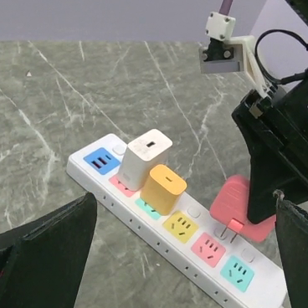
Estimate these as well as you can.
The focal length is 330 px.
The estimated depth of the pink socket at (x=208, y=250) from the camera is 0.376 m.
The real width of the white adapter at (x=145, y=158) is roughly 0.037 m.
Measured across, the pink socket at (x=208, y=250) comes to 0.034 m.
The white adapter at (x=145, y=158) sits 0.357 m from the camera.
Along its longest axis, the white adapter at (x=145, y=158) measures 0.076 m.
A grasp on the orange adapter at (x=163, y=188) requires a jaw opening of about 0.042 m.
